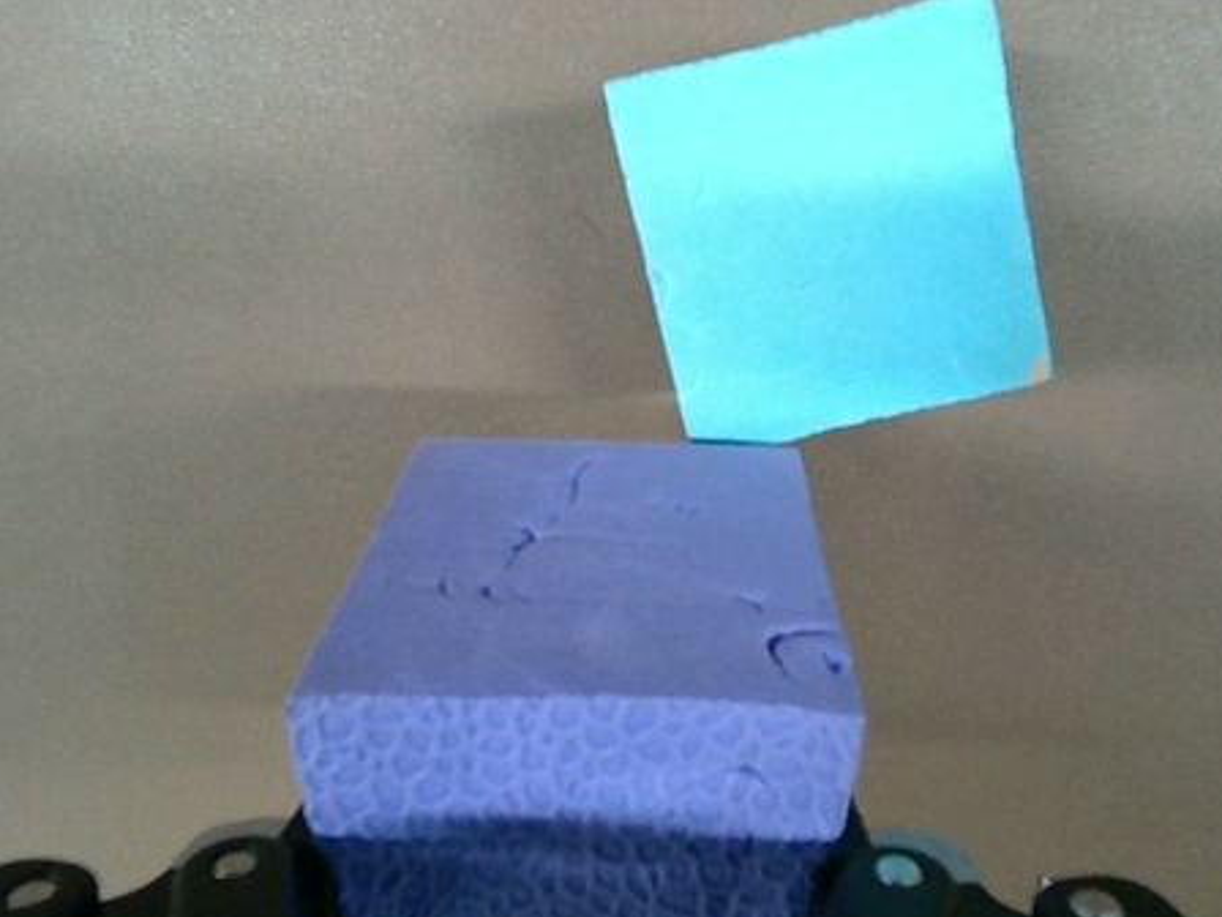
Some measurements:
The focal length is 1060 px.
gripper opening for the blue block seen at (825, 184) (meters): 0.057
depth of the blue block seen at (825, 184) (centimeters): 16.0
